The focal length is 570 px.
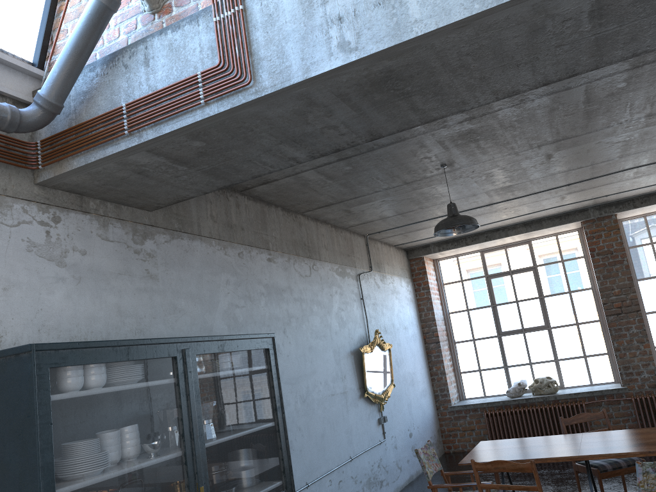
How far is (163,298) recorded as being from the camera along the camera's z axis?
4667 millimetres

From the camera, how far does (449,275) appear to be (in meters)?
11.7

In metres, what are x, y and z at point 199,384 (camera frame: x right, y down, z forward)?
(-0.90, 0.97, 3.97)

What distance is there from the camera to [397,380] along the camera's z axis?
919 cm

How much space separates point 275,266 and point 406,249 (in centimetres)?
527

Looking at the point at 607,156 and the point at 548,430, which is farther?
the point at 548,430

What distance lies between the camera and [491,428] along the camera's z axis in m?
10.1

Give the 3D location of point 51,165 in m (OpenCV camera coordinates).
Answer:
(-1.82, -0.53, 3.73)

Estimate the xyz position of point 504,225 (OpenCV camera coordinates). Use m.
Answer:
(3.22, -0.37, 10.36)

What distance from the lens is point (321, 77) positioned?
2963 mm

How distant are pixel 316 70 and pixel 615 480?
6733mm

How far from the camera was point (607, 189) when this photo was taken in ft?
28.7

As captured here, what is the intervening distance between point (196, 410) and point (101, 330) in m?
0.90

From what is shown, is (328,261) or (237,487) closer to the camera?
(237,487)

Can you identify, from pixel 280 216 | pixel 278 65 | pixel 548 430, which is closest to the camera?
pixel 278 65

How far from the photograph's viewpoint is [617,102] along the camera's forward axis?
523 centimetres

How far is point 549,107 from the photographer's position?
5096mm

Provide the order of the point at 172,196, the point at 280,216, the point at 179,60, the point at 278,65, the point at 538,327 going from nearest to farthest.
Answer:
1. the point at 278,65
2. the point at 179,60
3. the point at 172,196
4. the point at 280,216
5. the point at 538,327

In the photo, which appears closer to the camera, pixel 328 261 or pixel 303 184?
pixel 303 184

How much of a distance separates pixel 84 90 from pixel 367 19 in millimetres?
1970

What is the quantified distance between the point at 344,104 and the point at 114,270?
2192 mm

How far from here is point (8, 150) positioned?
3.67 meters

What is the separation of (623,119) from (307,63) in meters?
4.13
